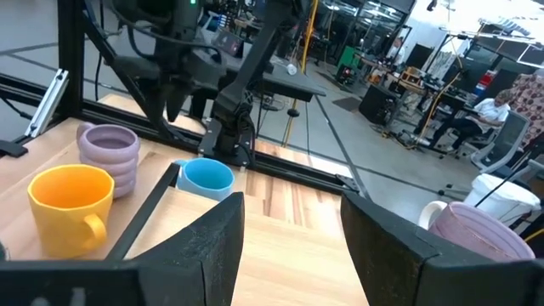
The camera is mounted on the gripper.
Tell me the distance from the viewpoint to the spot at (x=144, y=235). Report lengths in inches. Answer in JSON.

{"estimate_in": 10.2}

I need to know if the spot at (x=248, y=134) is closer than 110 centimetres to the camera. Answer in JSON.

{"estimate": true}

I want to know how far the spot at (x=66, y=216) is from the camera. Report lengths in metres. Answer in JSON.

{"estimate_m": 0.316}

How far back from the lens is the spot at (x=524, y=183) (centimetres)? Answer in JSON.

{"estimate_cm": 273.1}

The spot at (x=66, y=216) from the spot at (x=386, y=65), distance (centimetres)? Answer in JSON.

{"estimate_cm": 563.2}

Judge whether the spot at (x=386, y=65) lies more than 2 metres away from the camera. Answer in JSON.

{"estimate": true}

